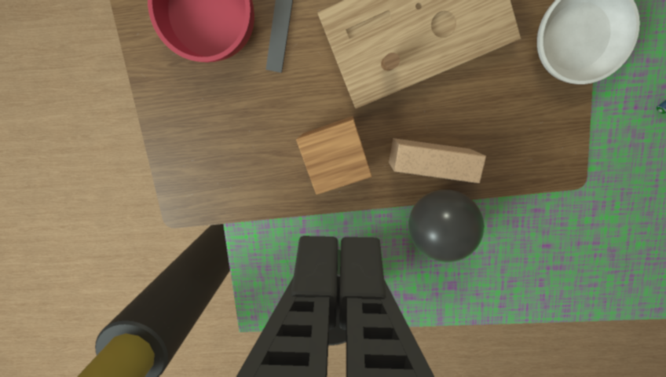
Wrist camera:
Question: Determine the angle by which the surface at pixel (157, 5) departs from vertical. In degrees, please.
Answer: 3 deg

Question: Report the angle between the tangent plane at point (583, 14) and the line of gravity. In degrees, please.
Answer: 90 deg

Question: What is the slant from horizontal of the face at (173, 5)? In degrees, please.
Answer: 0 deg

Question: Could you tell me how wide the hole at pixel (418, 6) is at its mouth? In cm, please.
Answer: 0.6cm

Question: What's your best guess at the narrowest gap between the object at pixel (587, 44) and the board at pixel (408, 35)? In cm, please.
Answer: 1.5cm

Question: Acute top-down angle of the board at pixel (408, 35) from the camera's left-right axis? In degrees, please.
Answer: 23 deg

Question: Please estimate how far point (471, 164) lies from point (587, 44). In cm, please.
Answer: 16.3cm

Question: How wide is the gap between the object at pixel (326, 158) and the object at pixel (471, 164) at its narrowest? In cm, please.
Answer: 2.2cm

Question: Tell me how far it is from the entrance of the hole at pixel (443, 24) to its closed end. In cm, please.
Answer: 0.4cm

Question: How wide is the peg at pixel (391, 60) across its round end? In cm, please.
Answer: 1.4cm

